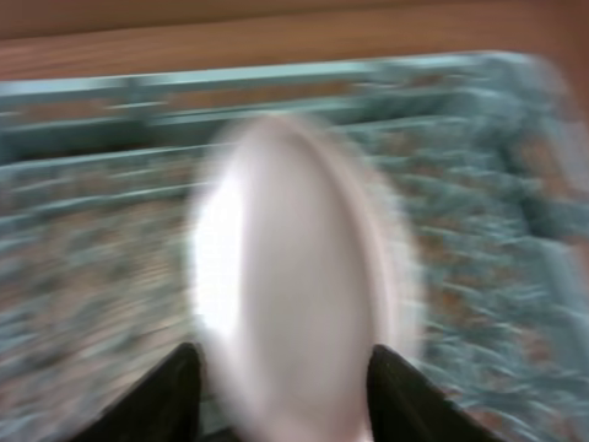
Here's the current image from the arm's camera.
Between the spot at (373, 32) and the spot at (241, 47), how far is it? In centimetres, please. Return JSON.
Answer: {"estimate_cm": 15.9}
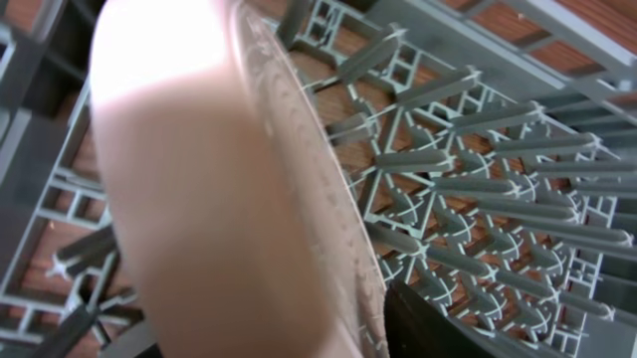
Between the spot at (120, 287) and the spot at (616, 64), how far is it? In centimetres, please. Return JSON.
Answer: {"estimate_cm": 35.3}
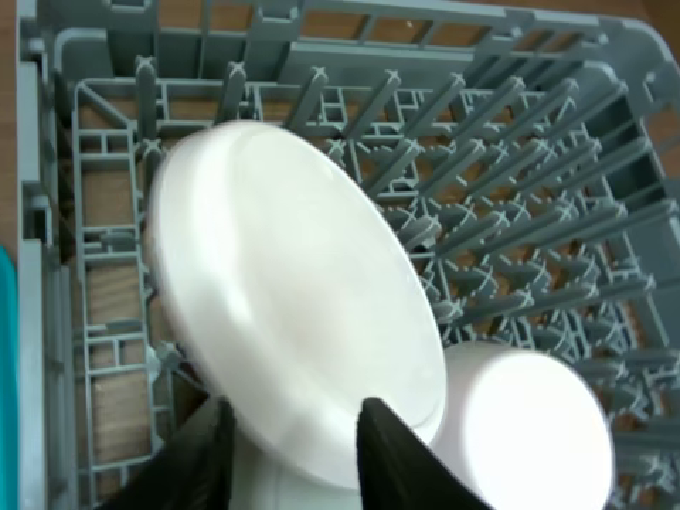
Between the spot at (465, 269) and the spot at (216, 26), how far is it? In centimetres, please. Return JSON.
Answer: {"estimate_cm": 25.6}
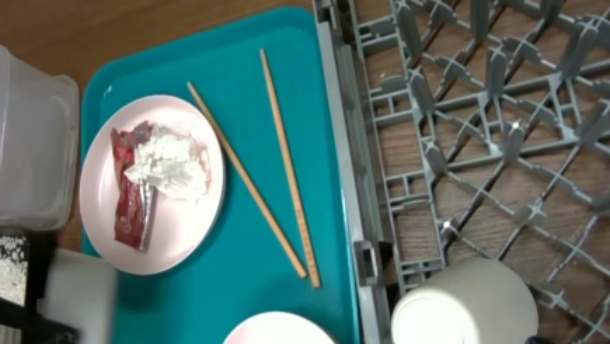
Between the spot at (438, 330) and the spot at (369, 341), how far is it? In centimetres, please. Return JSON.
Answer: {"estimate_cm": 4.5}
